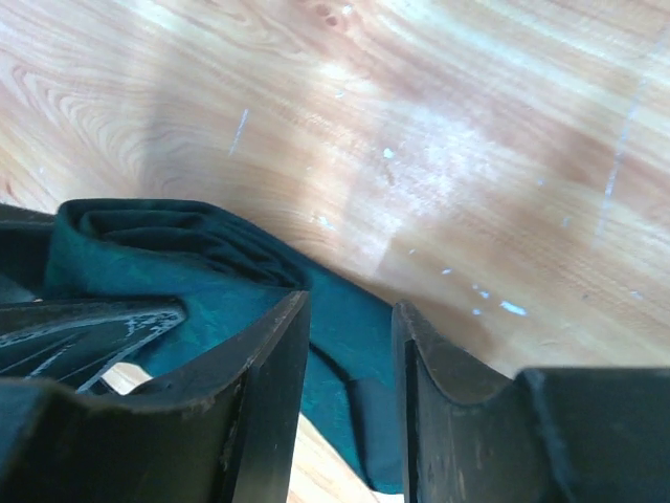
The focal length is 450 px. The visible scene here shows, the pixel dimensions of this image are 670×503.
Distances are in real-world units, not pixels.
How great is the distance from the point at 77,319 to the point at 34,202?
18.9cm

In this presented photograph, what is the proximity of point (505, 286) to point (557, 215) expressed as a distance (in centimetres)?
3.0

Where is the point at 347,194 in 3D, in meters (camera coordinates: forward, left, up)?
(0.175, -0.005, 0.022)

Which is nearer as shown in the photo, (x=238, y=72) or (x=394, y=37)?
(x=394, y=37)

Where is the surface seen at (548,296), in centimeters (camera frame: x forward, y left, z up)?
(14.5, -7.1, -1.5)

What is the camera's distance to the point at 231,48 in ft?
0.606

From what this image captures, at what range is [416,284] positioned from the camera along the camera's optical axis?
0.170 m

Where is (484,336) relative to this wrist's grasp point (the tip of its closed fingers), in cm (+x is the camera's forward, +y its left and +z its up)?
(1.2, -5.0, -1.4)

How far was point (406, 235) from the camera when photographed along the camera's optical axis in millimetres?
166

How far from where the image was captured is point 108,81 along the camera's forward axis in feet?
0.754

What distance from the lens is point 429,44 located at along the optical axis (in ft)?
0.469

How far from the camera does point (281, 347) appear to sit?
0.343ft

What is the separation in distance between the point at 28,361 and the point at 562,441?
171 millimetres

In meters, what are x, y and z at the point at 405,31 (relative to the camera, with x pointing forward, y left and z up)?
(0.146, -0.024, 0.072)

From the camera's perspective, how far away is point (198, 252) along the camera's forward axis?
19.0 centimetres

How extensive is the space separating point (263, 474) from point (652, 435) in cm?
7.5

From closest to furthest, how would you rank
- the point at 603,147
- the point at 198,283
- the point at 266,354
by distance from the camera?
the point at 266,354, the point at 603,147, the point at 198,283

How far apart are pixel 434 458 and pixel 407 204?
115 millimetres

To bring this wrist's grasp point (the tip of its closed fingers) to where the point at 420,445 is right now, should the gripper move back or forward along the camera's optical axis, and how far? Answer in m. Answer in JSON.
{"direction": "back", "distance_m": 0.080}

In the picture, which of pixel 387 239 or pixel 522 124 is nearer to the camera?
pixel 522 124

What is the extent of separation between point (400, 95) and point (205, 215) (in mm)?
99

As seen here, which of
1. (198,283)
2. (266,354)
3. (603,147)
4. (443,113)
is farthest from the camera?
(198,283)

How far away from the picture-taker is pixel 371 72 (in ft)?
0.512

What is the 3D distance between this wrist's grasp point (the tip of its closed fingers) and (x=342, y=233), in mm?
40

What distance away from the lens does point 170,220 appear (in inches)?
7.56

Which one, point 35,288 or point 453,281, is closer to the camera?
point 453,281

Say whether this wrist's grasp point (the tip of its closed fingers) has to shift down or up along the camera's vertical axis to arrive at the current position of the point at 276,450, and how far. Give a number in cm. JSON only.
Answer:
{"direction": "down", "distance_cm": 2.7}
